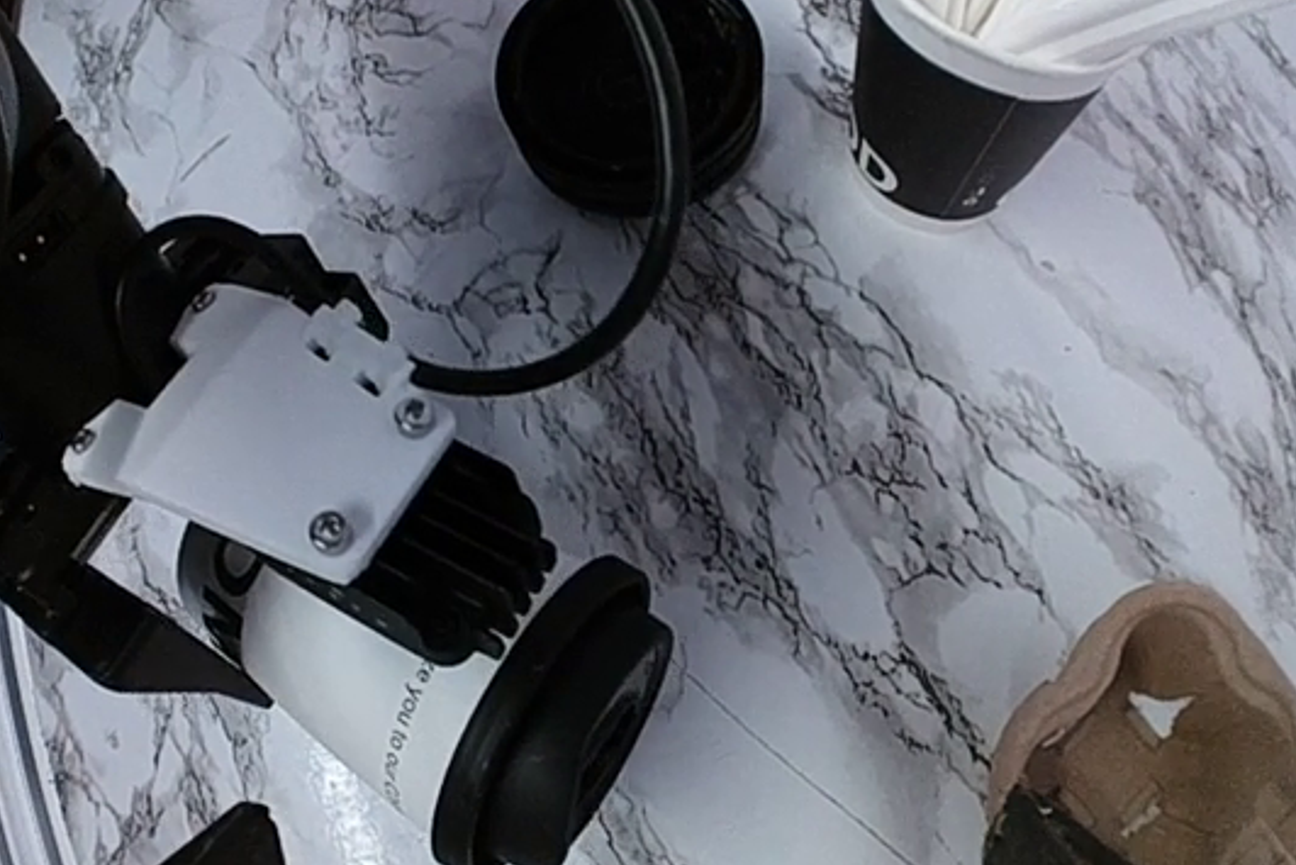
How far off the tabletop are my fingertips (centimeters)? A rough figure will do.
16 cm
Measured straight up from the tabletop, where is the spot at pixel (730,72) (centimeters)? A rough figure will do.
5 cm
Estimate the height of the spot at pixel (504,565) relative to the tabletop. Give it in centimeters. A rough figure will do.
13 cm
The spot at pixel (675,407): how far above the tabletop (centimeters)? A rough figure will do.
0 cm
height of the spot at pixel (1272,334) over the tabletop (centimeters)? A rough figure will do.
0 cm
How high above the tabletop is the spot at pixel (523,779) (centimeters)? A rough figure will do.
9 cm
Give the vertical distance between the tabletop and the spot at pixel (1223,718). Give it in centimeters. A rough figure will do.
3 cm
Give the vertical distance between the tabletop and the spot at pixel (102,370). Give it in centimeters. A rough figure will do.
14 cm
